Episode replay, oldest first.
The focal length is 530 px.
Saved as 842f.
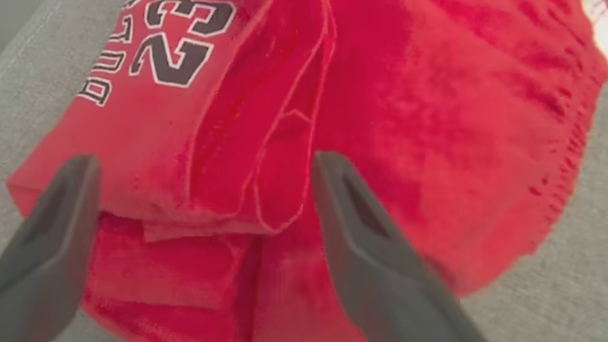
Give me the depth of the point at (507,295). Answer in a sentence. In camera coordinates, the point at (507,295) has a depth of 0.177 m.
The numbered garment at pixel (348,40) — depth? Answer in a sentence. In camera coordinates, the numbered garment at pixel (348,40) has a depth of 0.148 m.
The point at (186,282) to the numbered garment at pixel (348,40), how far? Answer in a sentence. The distance from the point at (186,282) to the numbered garment at pixel (348,40) is 0.077 m.
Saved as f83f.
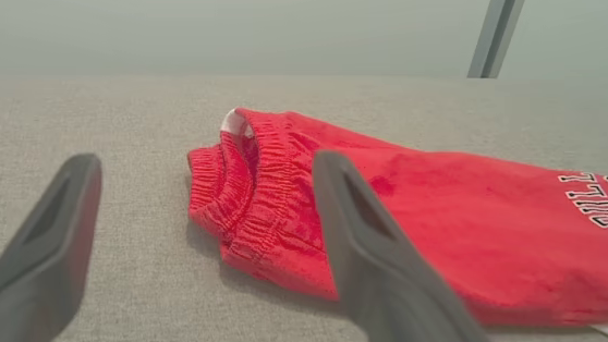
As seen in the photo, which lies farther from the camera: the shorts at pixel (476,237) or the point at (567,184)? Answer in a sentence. When the shorts at pixel (476,237) and the point at (567,184) are compared by camera distance, the farther is the point at (567,184).
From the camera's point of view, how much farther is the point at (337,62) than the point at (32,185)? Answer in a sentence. With the point at (32,185) set to zero depth, the point at (337,62) sits at 0.593 m.
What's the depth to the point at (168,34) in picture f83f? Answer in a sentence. Along the camera's viewing axis, the point at (168,34) in picture f83f is 0.800 m out.
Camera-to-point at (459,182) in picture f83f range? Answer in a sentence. The z-distance from the camera to the point at (459,182) in picture f83f is 0.352 m.
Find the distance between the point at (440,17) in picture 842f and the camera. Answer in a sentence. The point at (440,17) in picture 842f appears at a camera distance of 0.146 m.
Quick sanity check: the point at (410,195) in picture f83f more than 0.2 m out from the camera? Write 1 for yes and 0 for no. 1
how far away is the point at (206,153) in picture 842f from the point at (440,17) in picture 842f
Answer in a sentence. The real-world distance between the point at (440,17) in picture 842f and the point at (206,153) in picture 842f is approximately 0.073 m.
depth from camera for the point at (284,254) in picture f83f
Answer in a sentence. The point at (284,254) in picture f83f is at a depth of 0.271 m.
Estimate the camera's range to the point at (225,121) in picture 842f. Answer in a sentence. The photo places the point at (225,121) in picture 842f at a depth of 0.127 m.
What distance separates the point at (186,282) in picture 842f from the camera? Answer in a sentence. From the lens, the point at (186,282) in picture 842f is about 0.132 m away.
